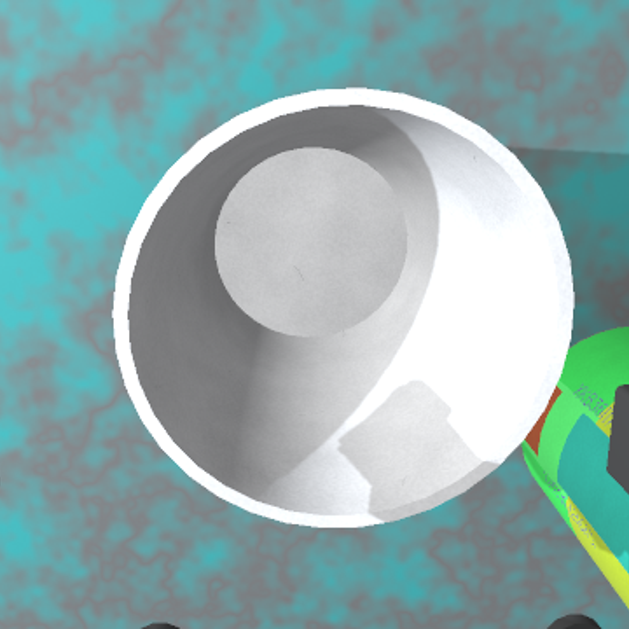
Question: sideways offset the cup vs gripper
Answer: right by 2.4cm

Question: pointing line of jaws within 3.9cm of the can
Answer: nope

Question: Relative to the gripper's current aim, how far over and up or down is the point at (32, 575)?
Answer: left by 8.1cm, down by 11.1cm

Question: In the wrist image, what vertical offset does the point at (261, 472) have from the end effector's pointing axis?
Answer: down by 2.9cm

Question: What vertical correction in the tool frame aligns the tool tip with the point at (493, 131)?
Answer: up by 4.3cm

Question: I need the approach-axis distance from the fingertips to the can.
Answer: about 5.5cm

